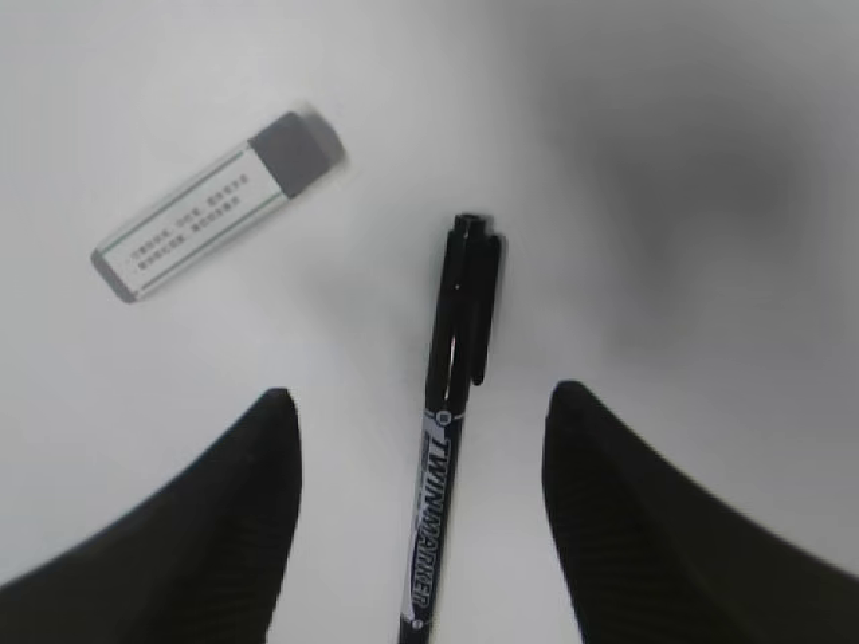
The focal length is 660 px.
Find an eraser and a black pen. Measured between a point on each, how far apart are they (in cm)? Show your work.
Eraser: pixel (263, 173), depth ≈ 14.8 cm
Black pen: pixel (470, 274), depth ≈ 15.4 cm
Gap across the image ≈ 5.2 cm
Depth gap = 15.4 - 14.8 = 0.6 cm
Total distance = sqrt(gap across the image^2 + depth gap^2) = sqrt(5.2^2 + 0.6^2) = 5.2 cm
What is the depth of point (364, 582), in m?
0.187
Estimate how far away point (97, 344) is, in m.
0.168
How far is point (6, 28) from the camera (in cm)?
14.8
